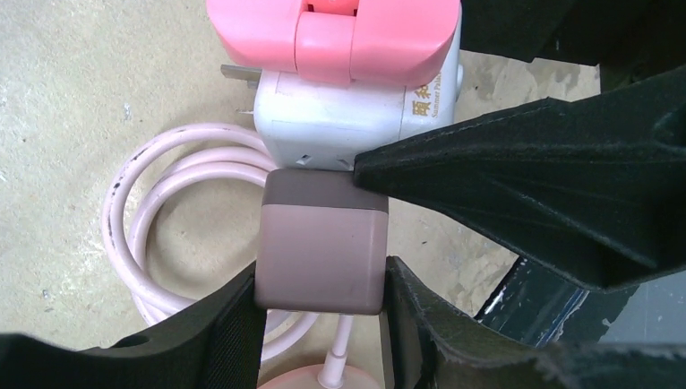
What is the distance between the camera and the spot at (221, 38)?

10.1 centimetres

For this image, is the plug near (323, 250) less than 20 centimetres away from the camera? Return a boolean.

true

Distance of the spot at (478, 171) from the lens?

9.5 centimetres

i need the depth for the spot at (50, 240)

17.2 centimetres

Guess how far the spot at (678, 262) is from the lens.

8.5 centimetres

